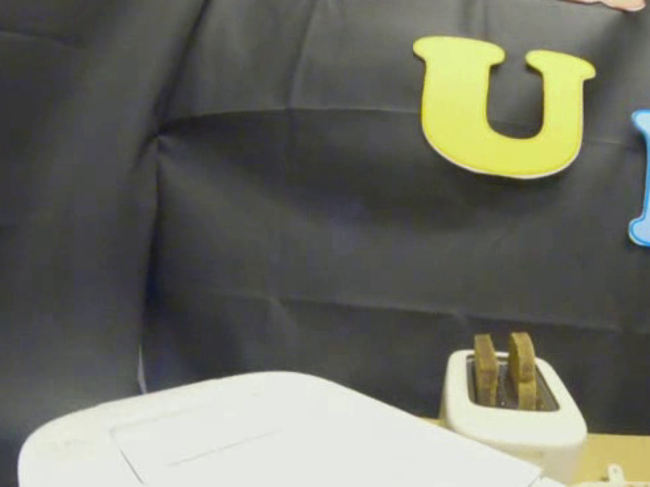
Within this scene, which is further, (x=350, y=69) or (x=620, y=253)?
(x=350, y=69)

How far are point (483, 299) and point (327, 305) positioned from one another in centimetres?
28.6

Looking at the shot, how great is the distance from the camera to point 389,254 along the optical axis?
753 mm

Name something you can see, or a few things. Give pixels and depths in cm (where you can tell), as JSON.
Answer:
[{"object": "white rice cooker", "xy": [237, 482]}, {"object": "white toaster", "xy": [512, 416], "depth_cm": 31.5}]

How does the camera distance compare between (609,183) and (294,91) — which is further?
(294,91)

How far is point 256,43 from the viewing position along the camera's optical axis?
87.2 centimetres

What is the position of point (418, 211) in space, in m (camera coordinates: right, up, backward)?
(0.165, 0.069, -0.745)

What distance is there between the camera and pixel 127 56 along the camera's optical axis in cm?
76.8

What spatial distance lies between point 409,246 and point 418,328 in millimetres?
169

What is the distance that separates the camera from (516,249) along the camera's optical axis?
697 mm

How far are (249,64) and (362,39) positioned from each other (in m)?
0.247

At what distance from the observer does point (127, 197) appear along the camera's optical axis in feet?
2.713

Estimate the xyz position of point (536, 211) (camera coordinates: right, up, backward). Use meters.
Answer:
(0.373, 0.081, -0.693)

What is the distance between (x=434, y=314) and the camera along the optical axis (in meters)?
0.726

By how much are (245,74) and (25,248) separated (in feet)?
1.934

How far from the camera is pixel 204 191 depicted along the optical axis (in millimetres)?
853

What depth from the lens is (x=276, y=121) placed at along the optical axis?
0.829m

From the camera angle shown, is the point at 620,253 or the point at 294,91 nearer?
the point at 620,253
